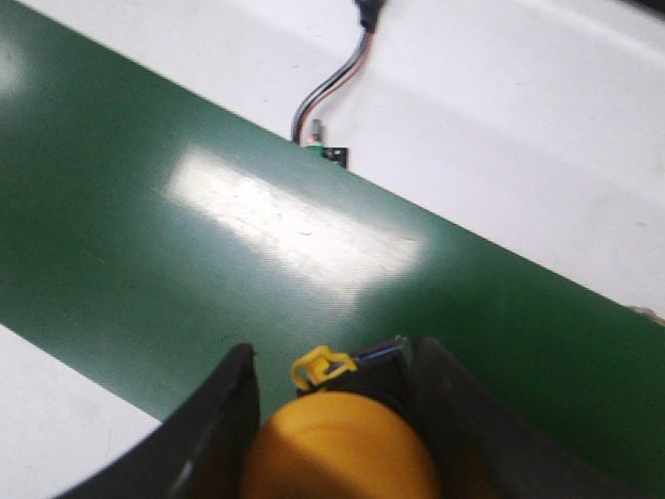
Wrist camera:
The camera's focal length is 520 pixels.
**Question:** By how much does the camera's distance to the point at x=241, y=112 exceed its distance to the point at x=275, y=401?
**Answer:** approximately 8.6cm

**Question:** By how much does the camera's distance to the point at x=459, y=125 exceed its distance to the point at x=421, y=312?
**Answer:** approximately 7.7cm

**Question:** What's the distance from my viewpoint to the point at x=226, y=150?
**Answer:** approximately 26.1cm

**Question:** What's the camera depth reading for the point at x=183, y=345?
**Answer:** approximately 25.6cm

